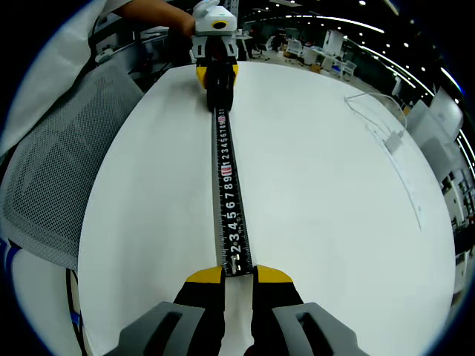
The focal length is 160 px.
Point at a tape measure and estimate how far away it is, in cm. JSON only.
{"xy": [236, 259], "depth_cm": 11.7}
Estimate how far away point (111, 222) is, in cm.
13.0
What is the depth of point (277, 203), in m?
0.156
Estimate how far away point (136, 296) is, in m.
0.097
